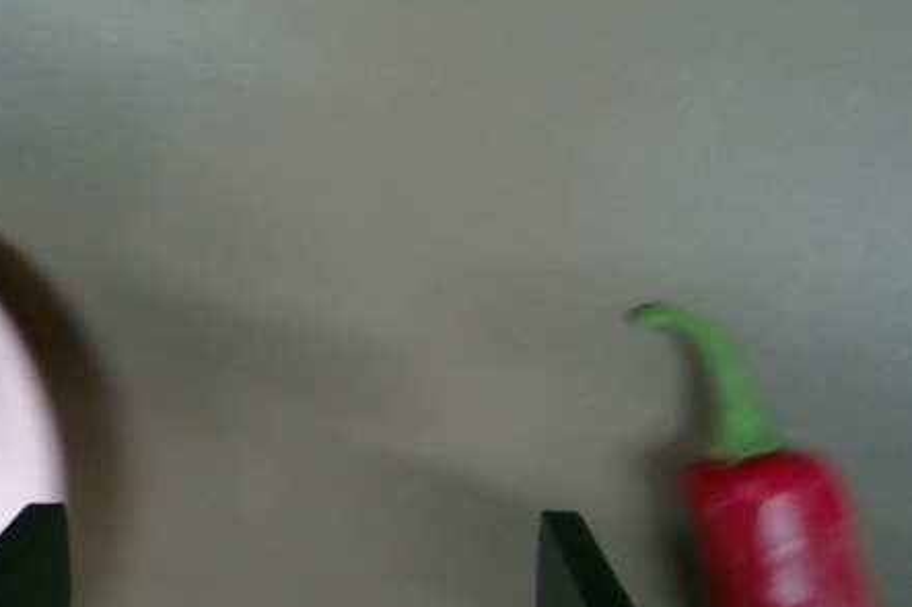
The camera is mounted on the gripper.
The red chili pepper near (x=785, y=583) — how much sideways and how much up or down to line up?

126 millimeters to the right, then 30 millimeters down.

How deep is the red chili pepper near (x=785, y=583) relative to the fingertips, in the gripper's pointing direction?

46 millimeters.

